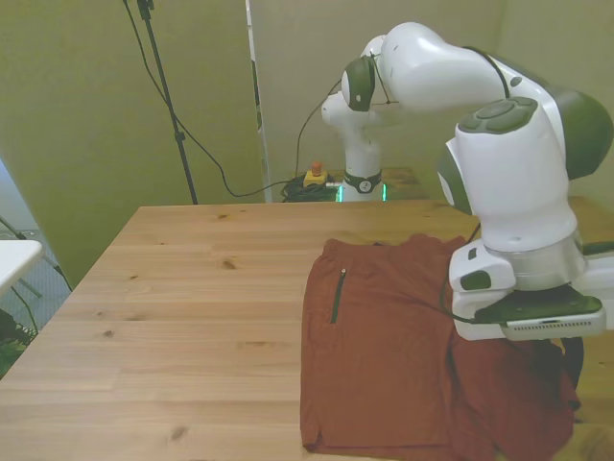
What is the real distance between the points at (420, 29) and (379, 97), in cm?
14.7
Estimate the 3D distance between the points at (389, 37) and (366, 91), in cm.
10.7
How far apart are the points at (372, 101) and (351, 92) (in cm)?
4.6
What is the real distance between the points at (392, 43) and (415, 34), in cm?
3.7
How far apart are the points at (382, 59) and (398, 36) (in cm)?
4.1
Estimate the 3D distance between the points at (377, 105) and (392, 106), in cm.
3.3
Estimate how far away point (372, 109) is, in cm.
76.6
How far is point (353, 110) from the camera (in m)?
0.767
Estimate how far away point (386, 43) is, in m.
0.632
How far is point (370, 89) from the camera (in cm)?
72.7
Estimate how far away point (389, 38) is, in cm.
63.2
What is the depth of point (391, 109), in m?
0.773
